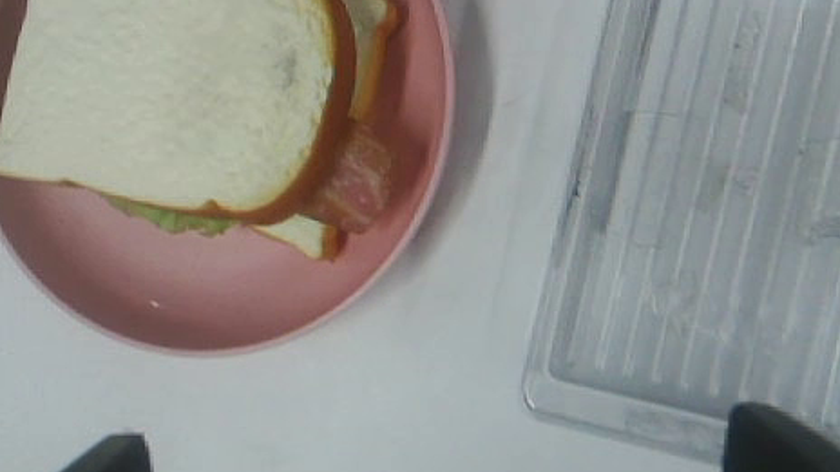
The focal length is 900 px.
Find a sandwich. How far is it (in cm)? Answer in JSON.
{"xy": [196, 82], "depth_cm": 32.7}
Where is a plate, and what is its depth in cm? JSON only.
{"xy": [189, 292], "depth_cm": 38.3}
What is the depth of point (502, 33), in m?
0.363
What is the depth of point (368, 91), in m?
0.354
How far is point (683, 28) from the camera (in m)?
0.350
